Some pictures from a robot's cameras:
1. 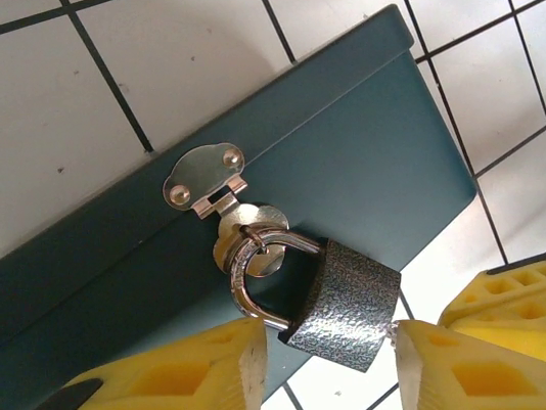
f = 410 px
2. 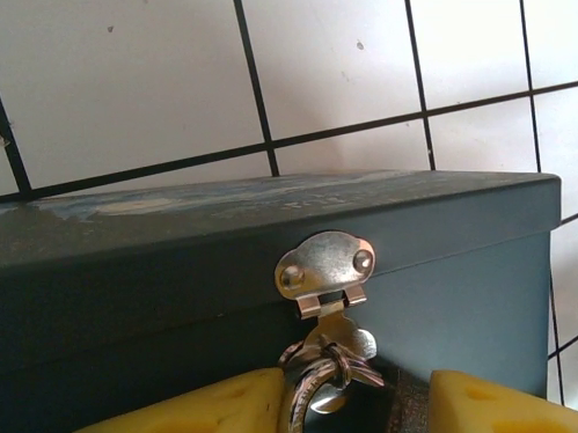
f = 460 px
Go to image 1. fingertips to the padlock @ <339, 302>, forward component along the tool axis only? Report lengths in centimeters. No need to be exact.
It's 2 centimeters.
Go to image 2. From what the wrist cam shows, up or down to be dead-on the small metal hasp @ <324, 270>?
The answer is up.
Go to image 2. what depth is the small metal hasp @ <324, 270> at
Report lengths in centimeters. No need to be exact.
About 9 centimeters from the camera.
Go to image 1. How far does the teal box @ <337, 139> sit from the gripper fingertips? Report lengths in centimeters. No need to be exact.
Close to 6 centimeters.
